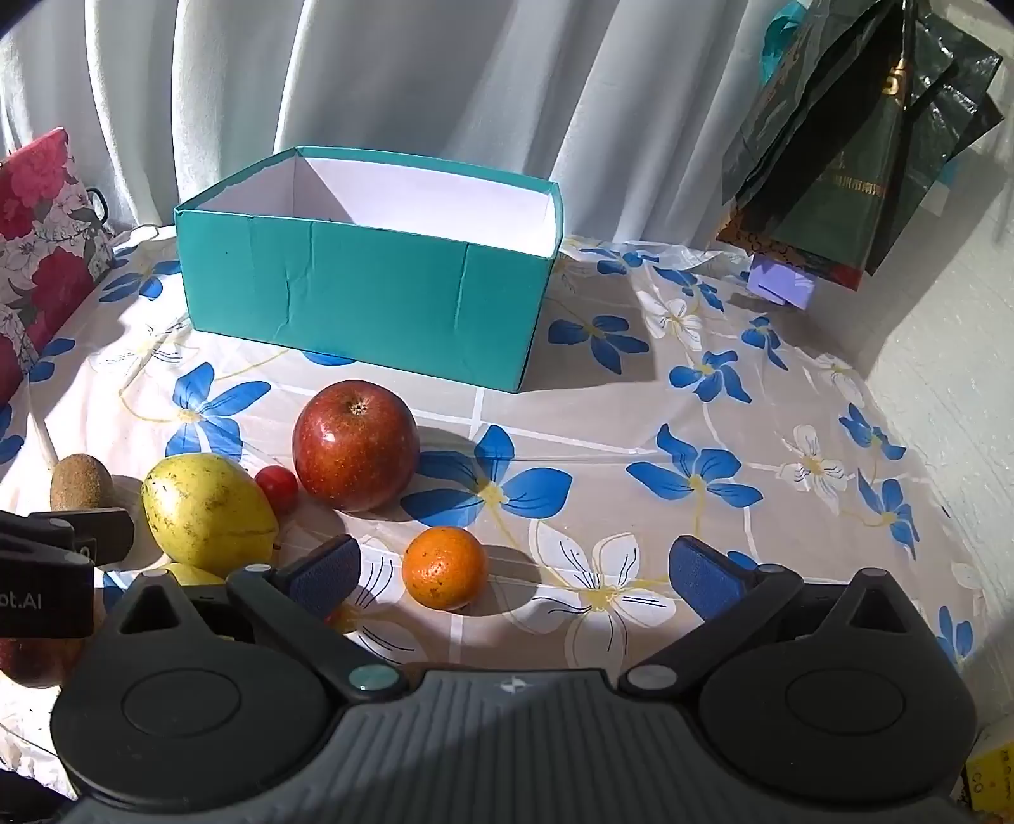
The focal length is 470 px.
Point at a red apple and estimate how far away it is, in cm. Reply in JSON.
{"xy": [353, 436], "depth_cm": 22.1}
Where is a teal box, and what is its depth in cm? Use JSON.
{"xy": [403, 262], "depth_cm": 27.9}
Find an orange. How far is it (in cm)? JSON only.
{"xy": [445, 559], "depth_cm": 20.4}
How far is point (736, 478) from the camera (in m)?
0.336
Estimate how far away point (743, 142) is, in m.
0.410
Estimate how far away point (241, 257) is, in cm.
27.9
